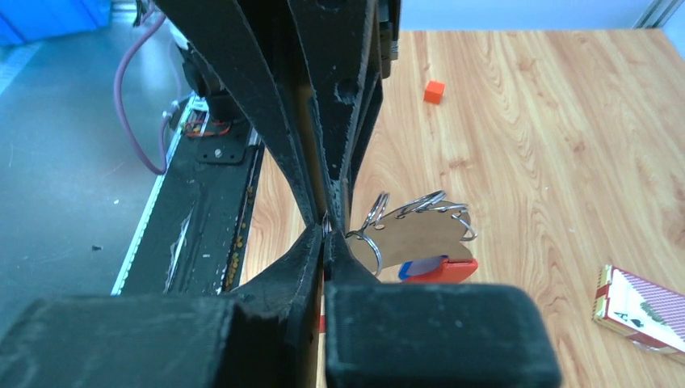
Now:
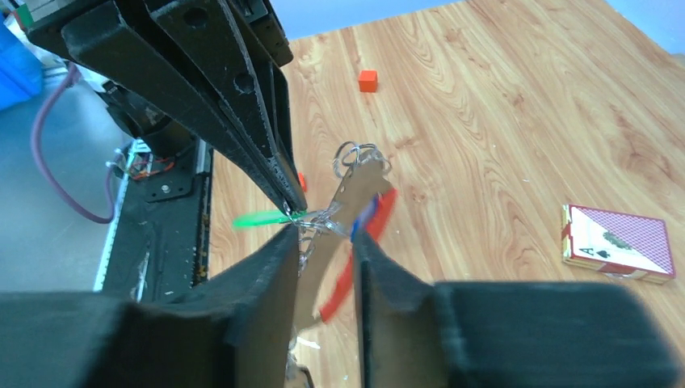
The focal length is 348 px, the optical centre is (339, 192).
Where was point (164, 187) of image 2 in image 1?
[216, 151]
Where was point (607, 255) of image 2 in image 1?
[640, 325]
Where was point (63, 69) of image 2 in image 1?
[131, 6]
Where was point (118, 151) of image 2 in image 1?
[175, 103]
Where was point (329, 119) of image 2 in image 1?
[388, 121]
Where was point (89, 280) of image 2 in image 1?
[131, 224]
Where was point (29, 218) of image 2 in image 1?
[81, 149]
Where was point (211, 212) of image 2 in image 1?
[257, 186]
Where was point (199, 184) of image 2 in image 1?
[249, 156]
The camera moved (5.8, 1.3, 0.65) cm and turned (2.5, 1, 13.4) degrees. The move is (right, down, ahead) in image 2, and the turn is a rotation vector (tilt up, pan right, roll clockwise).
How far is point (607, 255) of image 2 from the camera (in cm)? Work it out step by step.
Same point in image 1: (640, 325)
Lens distortion: small
Corrected for the turn = (640, 325) rotated by (-2.5, -1, -13.4) degrees = (658, 267)
Shift in x = 658 - 607 = 51 px
Pixels from centre = 658 - 339 = 319 px
Depth = (focal length * move right - pixels from centre * move ahead) / shift = (348 * 5.8 - 319 * 0.65) / 51 = (2018.4 - 207.35) / 51 = 1811.05 / 51 = 35.5 cm
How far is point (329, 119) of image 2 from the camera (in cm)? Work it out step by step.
Same point in image 1: (388, 121)
Lens distortion: small
Corrected for the turn = (388, 121) rotated by (-2.5, -1, -13.4) degrees = (366, 128)
Shift in x = 366 - 329 = 37 px
Pixels from centre = 366 - 339 = 27 px
Depth = (focal length * move right - pixels from centre * move ahead) / shift = (348 * 5.8 - 27 * 0.65) / 37 = (2018.4 - 17.55) / 37 = 2000.85 / 37 = 54.1 cm
